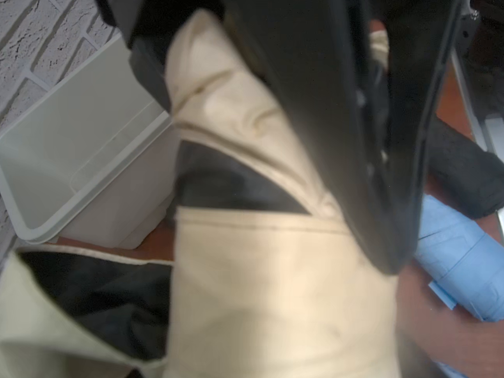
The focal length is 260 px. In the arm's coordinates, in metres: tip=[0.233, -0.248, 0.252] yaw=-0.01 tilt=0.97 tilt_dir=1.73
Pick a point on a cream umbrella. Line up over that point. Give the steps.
Cream umbrella: at (275, 311)
Where the gripper would land: (340, 335)
Offset right in the image ≈ 0.011 m (measured in the arm's xy plane; from this camera angle, the point appears left of the landing spot)
Offset up in the image ≈ 0.005 m
Image right, in the arm's axes = (cos(yaw), sin(yaw)) = (cos(-0.01), sin(-0.01)) = (1.000, -0.010)
Image up, in the arm's axes = (-sin(yaw), cos(yaw)) = (0.010, 1.000)
Move = offset right × image right + offset up × image up = 0.011 × (1.000, -0.010) + 0.005 × (0.010, 1.000) = (0.011, 0.005) m
Target = tip + move = (0.233, -0.248) + (0.011, 0.005) = (0.244, -0.243) m
Length of the move = √(0.011² + 0.005²) = 0.012 m
Lined up to begin with (within 0.02 m)? 0.012 < 0.02, so yes
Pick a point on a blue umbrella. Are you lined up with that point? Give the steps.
Blue umbrella: at (473, 263)
Where the gripper would land: (340, 335)
Offset right in the image ≈ 0.142 m
Offset up in the image ≈ 0.059 m
Image right, in the arm's axes = (cos(yaw), sin(yaw)) = (cos(-0.01), sin(-0.01)) = (1.000, -0.010)
Image up, in the arm's axes = (-sin(yaw), cos(yaw)) = (0.010, 1.000)
Move = offset right × image right + offset up × image up = 0.142 × (1.000, -0.010) + 0.059 × (0.010, 1.000) = (0.143, 0.058) m
Target = tip + move = (0.233, -0.248) + (0.143, 0.058) = (0.376, -0.190) m
Length of the move = √(0.143² + 0.058²) = 0.154 m
Lined up (within 0.02 m)? 0.154 ≥ 0.02, so no
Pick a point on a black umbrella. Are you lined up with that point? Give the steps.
Black umbrella: at (473, 173)
Where the gripper would land: (340, 335)
Offset right in the image ≈ 0.169 m
Offset up in the image ≈ 0.152 m
Image right, in the arm's axes = (cos(yaw), sin(yaw)) = (cos(-0.01), sin(-0.01)) = (1.000, -0.010)
Image up, in the arm's axes = (-sin(yaw), cos(yaw)) = (0.010, 1.000)
Move = offset right × image right + offset up × image up = 0.169 × (1.000, -0.010) + 0.152 × (0.010, 1.000) = (0.171, 0.150) m
Target = tip + move = (0.233, -0.248) + (0.171, 0.150) = (0.404, -0.098) m
Length of the move = √(0.171² + 0.150²) = 0.227 m
Lined up (within 0.02 m)? 0.227 ≥ 0.02, so no
